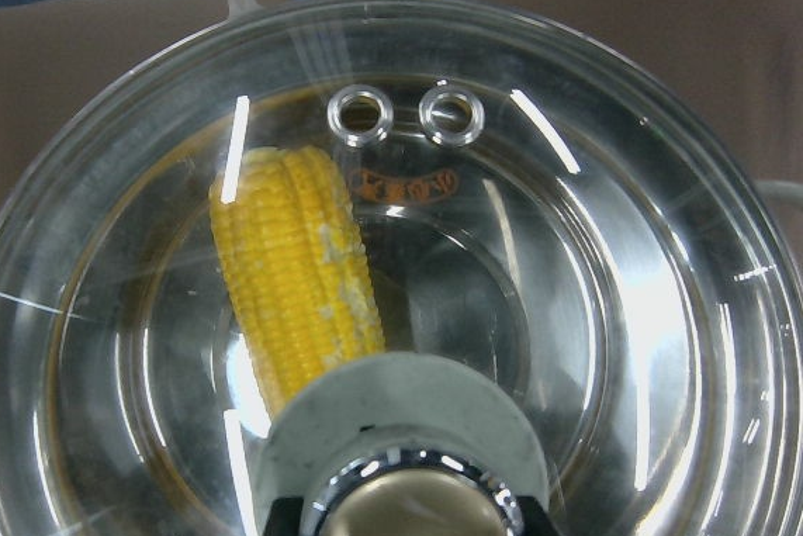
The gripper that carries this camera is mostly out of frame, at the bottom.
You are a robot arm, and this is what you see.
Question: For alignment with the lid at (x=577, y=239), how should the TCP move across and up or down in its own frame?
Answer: right by 6.8 cm and up by 6.9 cm

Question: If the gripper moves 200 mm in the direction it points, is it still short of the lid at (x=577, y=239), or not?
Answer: nope

